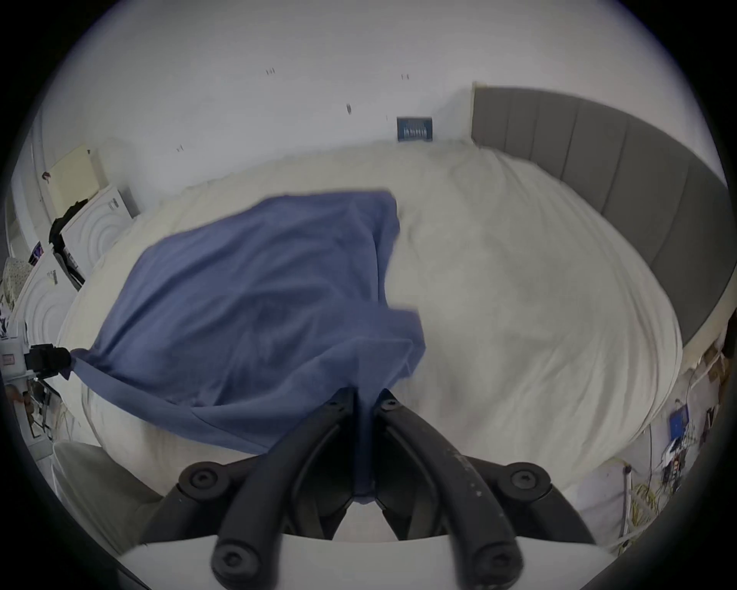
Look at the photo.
how far is the spot at pixel (394, 163) from the spot at pixel (273, 169) in real life
Measure in cm. Tell me briefly.
Answer:
About 44 centimeters, straight-line.
Which is nearest the camera out of the spot at pixel (270, 228) and the spot at pixel (475, 304)? Answer in a sentence.
Answer:
The spot at pixel (475, 304) is the nearer one.
Please report the distance between the lens and the spot at pixel (426, 300). Measure in cm. Answer in a sentence.
Answer:
Its depth is about 23 centimeters.
How far off is the spot at pixel (273, 169) from whoever took this picture in cm? Tell me briefly.
Answer:
65 centimeters, roughly.
Depth reading at the spot at pixel (412, 441) in cm? Tell me briefly.
Answer:
Looks like 6 centimeters.
What's the distance to the spot at pixel (394, 163) from the camera position in cm? Tell me briefly.
Answer:
Around 52 centimeters.
What's the depth to the spot at pixel (213, 268) in cm? Answer in a sentence.
Answer:
The spot at pixel (213, 268) sits about 27 centimeters away.
how far between the spot at pixel (426, 300) and the spot at pixel (412, 441)
Measure in cm. Answer in a sentence.
Answer:
It comes to 18 centimeters.
